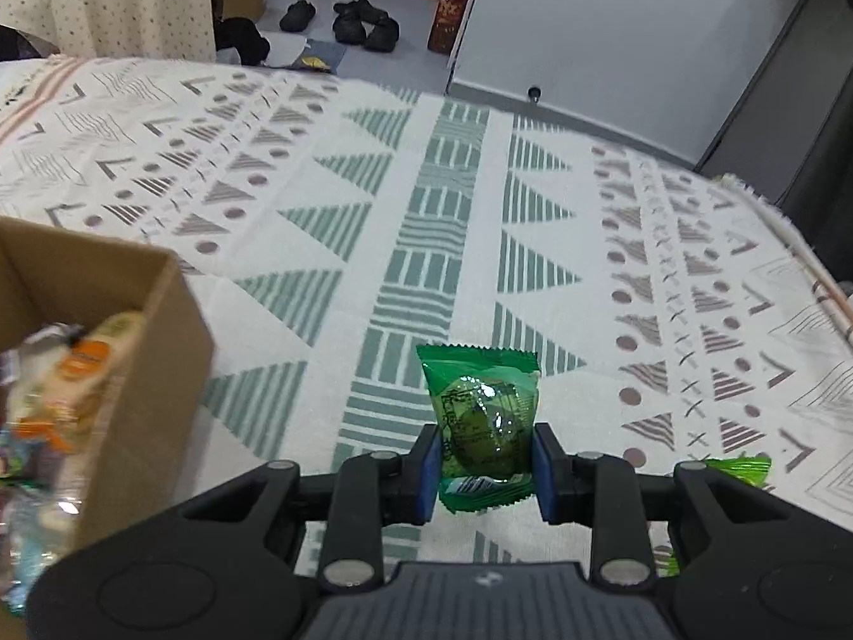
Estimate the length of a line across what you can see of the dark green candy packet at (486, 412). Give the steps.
Actual span ≈ 5.1 cm
Edge pixels: (476, 347), (502, 505)
Span in the image = sqrt((502 - 476)^2 + (505 - 347)^2) = 160 px
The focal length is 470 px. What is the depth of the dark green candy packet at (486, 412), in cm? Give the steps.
Distance = focal length * actual span / span in the image = 470 * 5.1 / 160 = 15.0 cm
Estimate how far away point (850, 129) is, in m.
0.453
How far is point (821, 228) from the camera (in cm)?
51.3
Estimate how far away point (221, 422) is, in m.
0.228
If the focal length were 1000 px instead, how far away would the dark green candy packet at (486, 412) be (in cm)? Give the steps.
Distance = focal length * actual span / span in the image = 1000 * 5.1 / 160 = 31.9 cm
